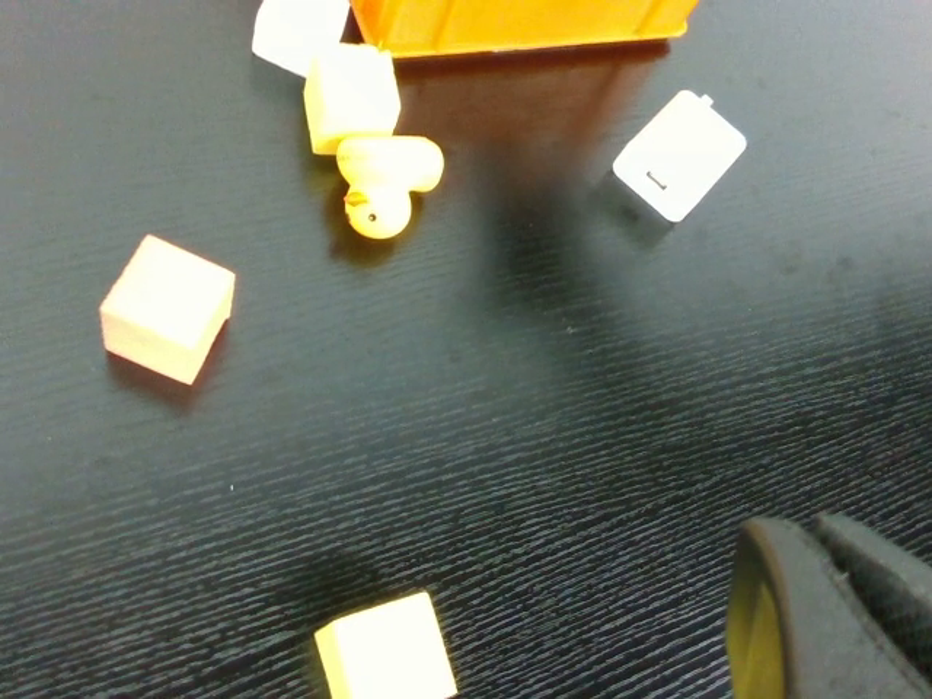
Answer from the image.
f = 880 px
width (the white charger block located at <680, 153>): 5.9 cm
